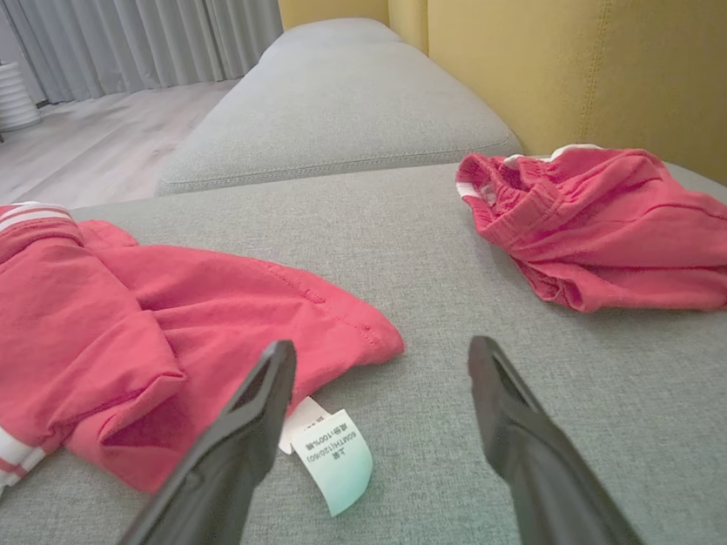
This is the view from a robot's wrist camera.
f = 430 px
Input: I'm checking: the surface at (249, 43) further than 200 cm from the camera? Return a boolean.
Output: True
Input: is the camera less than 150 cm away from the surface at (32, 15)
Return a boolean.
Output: False
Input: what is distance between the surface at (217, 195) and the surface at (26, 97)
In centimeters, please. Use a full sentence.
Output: The surface at (26, 97) lies at a distance from the surface at (217, 195) of about 336.1 cm.
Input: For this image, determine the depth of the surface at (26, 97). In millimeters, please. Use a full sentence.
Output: The distance from the camera to the surface at (26, 97) is 2877 mm.
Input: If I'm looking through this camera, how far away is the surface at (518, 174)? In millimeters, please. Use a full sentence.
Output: From where the picture was taken, the surface at (518, 174) is about 306 mm away.
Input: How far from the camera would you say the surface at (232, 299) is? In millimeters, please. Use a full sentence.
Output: From where the picture was taken, the surface at (232, 299) is about 242 mm away.
